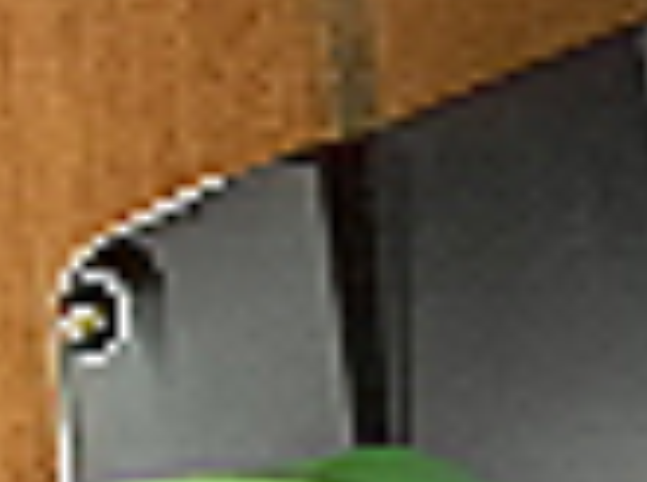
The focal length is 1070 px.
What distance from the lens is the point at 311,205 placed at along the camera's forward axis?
579mm

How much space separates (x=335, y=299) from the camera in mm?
561

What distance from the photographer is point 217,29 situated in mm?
977

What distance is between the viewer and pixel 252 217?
605mm

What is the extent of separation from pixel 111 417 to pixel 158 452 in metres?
0.05

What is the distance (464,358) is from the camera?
1.777 ft

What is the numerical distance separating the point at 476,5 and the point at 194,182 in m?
0.32

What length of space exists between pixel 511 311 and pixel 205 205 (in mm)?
198

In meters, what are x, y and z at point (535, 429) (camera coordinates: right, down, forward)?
(0.103, 0.092, 0.506)

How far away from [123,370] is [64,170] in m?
0.49

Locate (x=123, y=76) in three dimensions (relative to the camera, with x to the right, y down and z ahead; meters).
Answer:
(-0.187, -0.157, 1.050)

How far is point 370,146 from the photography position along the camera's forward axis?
2.023 feet

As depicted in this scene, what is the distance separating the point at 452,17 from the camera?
2.730ft

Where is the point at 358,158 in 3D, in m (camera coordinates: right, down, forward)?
(0.021, -0.047, 0.610)

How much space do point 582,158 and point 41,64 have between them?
2.421 ft

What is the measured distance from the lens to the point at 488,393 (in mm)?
527

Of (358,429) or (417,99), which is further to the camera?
(417,99)

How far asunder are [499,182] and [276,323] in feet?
0.47

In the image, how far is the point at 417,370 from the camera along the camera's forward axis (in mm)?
558
